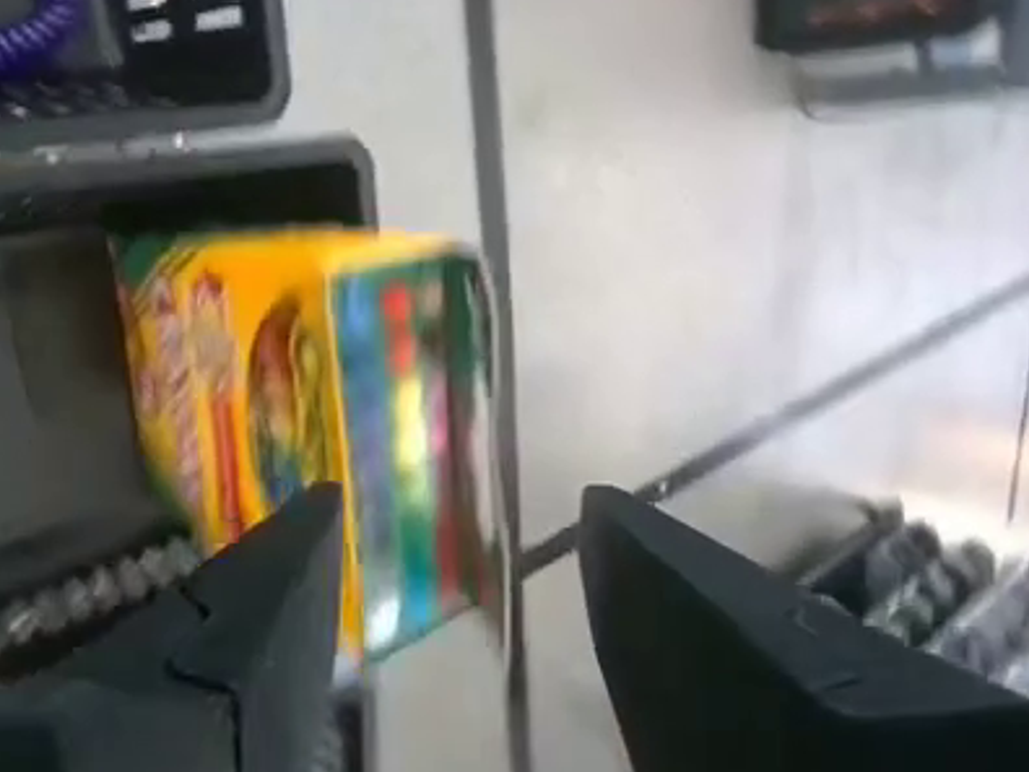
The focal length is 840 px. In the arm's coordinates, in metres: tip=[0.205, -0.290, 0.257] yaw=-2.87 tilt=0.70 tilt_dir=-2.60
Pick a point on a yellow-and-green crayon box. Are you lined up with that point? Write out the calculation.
Yellow-and-green crayon box: pixel (315, 430)
Spot straight below the gripper: (194, 404)
Gap right in the picture ~ 0.005 m
Gap up in the picture ~ 0.001 m
Picture right, in the arm's axes = (cos(yaw), sin(yaw)) = (cos(-2.87), sin(-2.87)) = (-0.963, -0.268)
Picture up, in the arm's axes = (-sin(yaw), cos(yaw)) = (0.268, -0.963)
Move = gap right * picture right + gap up * picture up = 0.005 * (-0.963, -0.268) + 0.001 * (0.268, -0.963) = (-0.005, -0.002) m
Target = tip + move = (0.205, -0.290) + (-0.005, -0.002) = (0.200, -0.292) m
Distance to move = sqrt((-0.005)**2 + (-0.002)**2) = 0.005 m
Lined up (within 0.02 m)? 0.005 < 0.02, so yes
